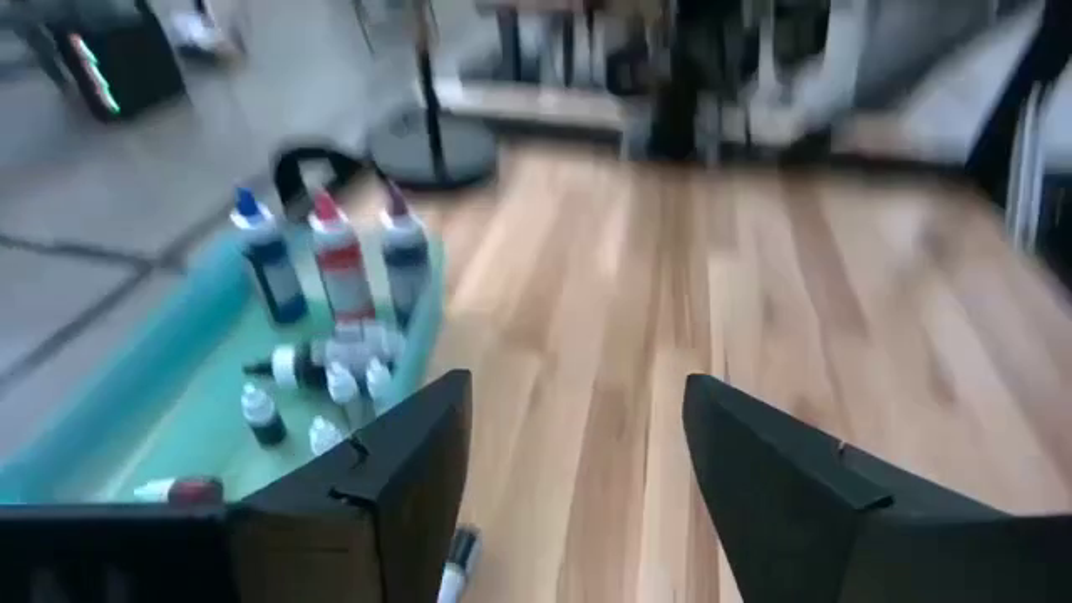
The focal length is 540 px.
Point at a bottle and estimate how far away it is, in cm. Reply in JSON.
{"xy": [337, 248], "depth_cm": 40.7}
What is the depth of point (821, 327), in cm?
46.7
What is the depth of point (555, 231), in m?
0.58
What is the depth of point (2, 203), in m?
2.27
